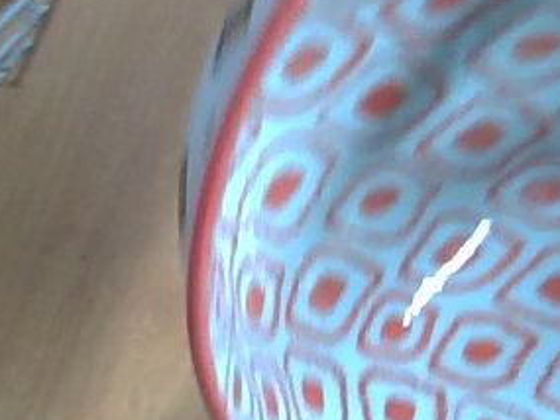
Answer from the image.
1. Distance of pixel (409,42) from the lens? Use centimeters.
12.7 centimeters
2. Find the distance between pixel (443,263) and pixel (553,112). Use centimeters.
3.2 centimeters
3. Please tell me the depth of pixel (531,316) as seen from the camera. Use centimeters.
14.8 centimeters
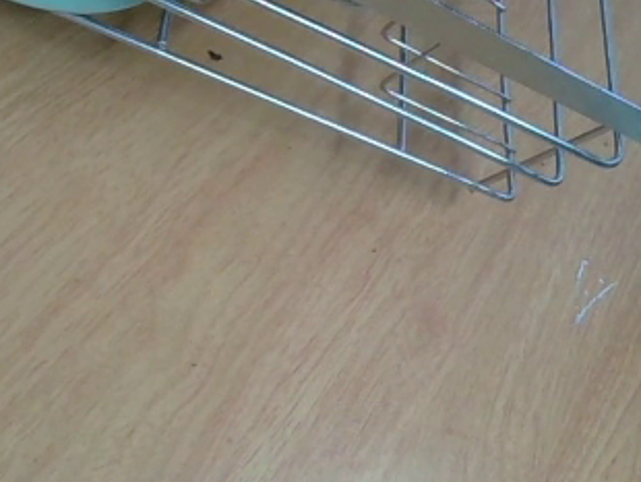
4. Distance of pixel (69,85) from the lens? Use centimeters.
31.0 centimeters
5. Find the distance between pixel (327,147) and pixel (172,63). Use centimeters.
7.5 centimeters
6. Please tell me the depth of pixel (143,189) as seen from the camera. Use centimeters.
30.8 centimeters
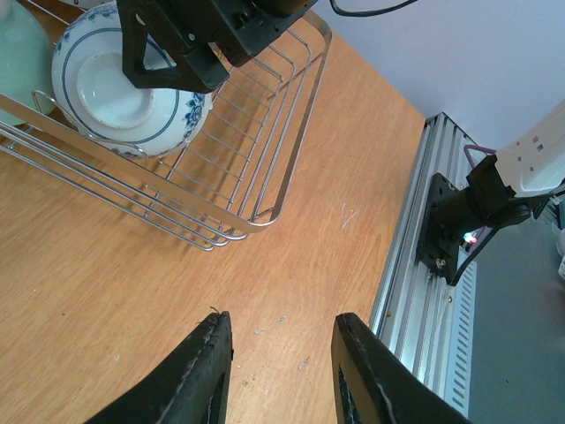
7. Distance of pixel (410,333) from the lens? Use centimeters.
41.6 centimeters
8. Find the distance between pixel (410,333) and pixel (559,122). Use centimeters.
27.9 centimeters
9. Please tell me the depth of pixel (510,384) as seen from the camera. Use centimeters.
45.9 centimeters
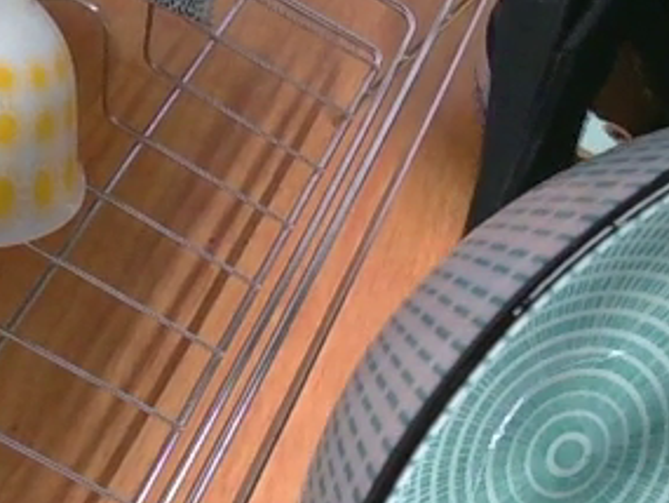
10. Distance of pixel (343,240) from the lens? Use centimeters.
37.9 centimeters
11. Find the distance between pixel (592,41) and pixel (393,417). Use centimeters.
8.4 centimeters
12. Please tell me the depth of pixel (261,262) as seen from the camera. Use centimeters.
36.1 centimeters
